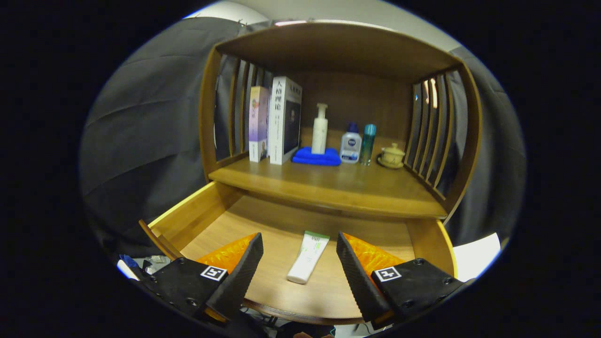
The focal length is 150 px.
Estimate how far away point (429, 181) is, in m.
0.291
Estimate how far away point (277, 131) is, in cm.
35.0
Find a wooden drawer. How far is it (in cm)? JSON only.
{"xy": [224, 212], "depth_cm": 34.3}
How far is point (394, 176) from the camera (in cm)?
36.0
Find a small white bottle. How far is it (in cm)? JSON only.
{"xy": [320, 123], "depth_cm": 41.8}
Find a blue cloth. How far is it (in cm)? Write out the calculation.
Pixel: (305, 157)
Opposite edges: (294, 155), (339, 157)
Size in pixels = √((339 - 294)² + (157 - 155)²) = 45 px
True size ≈ 11.9 cm
Distance = focal length × true size / size in pixels = 150 × 11.9 / 45 = 39.7 cm
